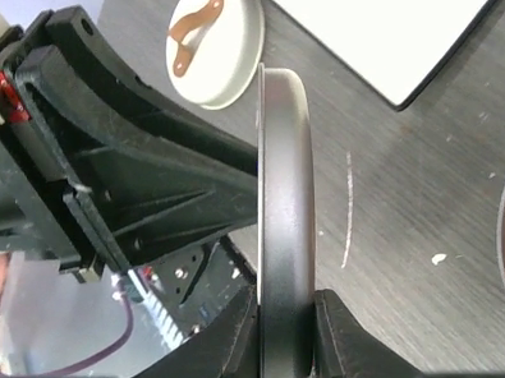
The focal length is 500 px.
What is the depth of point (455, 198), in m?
0.291
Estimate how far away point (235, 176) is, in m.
0.224
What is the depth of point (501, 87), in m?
0.272
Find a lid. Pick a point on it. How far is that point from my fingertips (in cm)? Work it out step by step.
Where the fingertips would meet: at (287, 298), depth ≈ 14.9 cm
Lid: at (215, 41), depth ≈ 40.4 cm
Ahead = object depth − fingertip depth = 40.4 − 14.9 = 25.5 cm
Right of the fingertips ≈ -6.2 cm
Down from the fingertips ≈ -17.7 cm
Total distance = √(ahead² + right² + down²) = √(25.5² + (-6.2)² + (-17.7)²) = 31.7 cm
